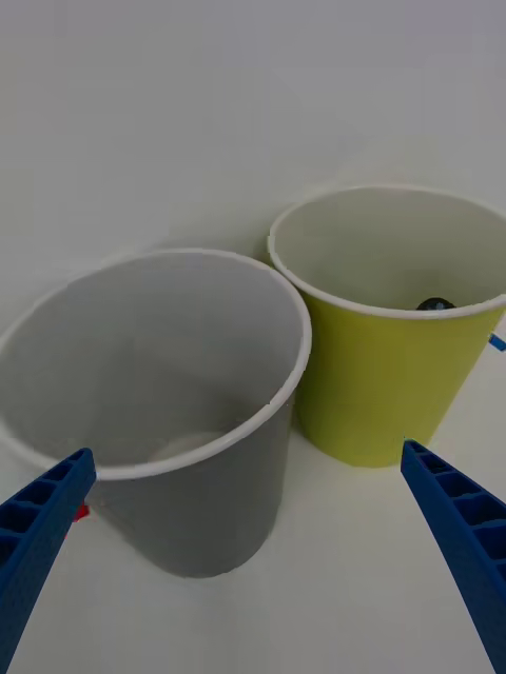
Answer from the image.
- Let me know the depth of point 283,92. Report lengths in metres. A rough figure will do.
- 0.33 m
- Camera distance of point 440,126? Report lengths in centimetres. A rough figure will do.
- 43 cm
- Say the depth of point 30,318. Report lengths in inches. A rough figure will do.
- 12 in
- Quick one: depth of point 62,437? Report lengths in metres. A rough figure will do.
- 0.31 m
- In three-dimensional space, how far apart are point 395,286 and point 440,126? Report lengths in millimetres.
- 173 mm
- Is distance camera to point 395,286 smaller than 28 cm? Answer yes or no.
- No
